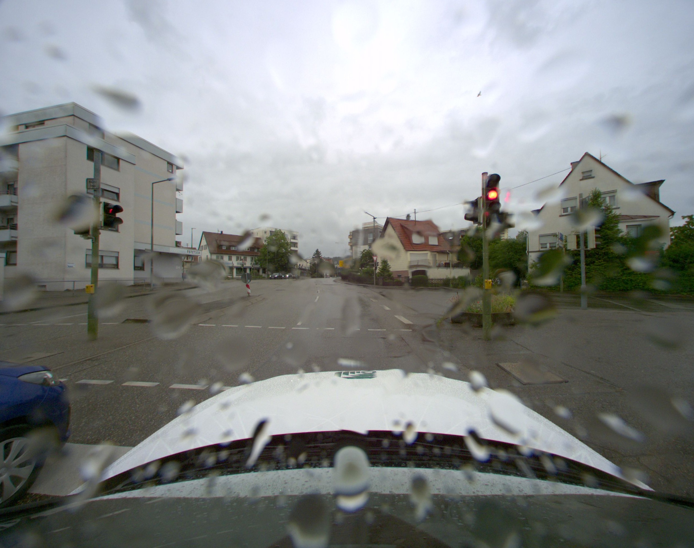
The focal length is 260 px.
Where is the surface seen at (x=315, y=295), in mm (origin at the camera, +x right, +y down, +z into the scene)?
(-2344, 1492, 16868)

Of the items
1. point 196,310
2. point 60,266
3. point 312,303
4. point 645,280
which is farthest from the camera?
point 60,266

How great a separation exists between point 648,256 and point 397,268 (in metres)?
22.1

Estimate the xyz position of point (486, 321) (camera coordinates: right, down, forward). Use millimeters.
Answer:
(2847, 1029, 5492)

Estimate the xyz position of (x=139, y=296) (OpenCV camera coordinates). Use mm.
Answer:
(-13460, 1484, 16433)

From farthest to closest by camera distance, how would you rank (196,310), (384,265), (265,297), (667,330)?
(384,265), (265,297), (196,310), (667,330)

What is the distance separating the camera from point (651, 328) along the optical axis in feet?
18.9

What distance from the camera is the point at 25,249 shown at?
20.8 meters

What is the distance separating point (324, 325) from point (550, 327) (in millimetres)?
5729

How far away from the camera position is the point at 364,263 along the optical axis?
42.5 meters

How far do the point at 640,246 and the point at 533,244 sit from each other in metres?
6.89

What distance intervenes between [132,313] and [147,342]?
5435 millimetres

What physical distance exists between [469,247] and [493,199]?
37026 millimetres

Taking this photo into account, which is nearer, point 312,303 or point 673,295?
point 312,303

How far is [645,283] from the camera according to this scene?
16.7 metres

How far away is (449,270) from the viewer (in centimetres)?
3147

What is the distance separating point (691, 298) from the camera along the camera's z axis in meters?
14.6

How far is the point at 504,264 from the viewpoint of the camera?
28203mm

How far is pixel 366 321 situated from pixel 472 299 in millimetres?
3181

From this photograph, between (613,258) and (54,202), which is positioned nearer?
(613,258)

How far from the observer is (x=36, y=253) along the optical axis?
2057 centimetres

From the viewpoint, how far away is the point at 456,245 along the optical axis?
174ft

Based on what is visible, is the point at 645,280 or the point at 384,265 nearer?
the point at 645,280
